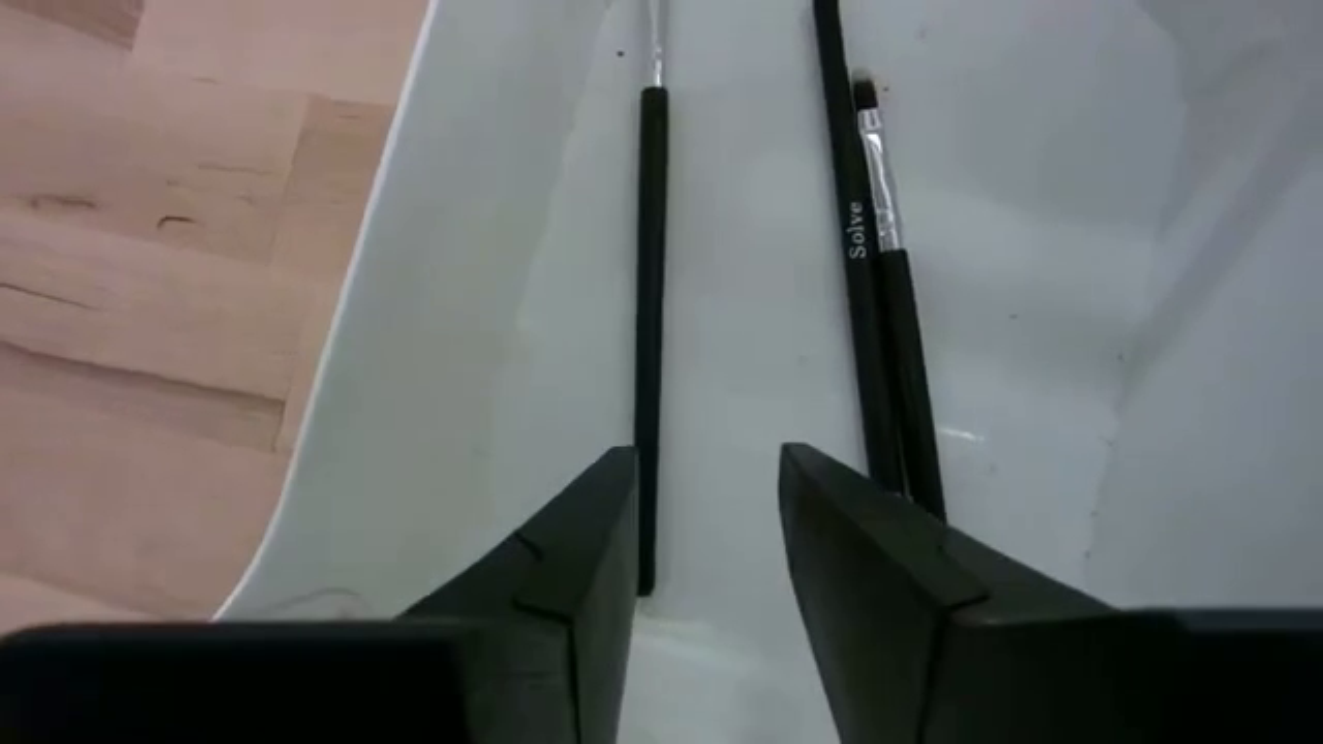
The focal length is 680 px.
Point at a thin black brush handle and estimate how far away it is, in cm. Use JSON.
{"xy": [654, 125], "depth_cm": 14.8}
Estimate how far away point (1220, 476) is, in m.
0.124
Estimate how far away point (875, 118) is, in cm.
14.2
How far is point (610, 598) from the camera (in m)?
0.078
